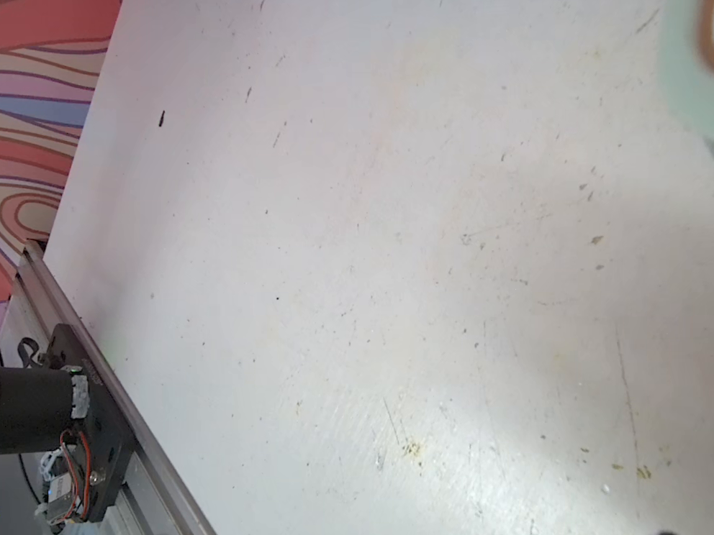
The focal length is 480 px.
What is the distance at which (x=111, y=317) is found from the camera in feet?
1.470

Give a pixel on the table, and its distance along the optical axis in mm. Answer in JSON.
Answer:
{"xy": [422, 231], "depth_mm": 226}

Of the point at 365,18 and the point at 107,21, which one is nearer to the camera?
the point at 365,18

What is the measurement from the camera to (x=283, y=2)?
350 mm

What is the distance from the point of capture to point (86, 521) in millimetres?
386

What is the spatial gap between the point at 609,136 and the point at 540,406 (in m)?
0.097

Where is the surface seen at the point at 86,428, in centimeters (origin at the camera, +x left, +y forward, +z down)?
(21.2, 41.2, 12.2)

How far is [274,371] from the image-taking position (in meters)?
0.281

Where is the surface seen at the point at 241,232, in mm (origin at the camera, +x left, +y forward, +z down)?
(74, 332, -21)

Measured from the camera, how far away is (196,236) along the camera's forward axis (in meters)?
0.372

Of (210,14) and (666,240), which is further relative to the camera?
(210,14)

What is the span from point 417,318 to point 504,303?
0.145 ft

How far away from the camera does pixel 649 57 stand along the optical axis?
0.167 meters

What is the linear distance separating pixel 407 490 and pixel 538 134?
151 mm

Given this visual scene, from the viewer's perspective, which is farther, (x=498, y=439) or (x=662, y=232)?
(x=498, y=439)

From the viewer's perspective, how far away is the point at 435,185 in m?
0.226

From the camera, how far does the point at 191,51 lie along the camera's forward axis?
43.5 centimetres

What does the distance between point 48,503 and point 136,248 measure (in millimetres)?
200
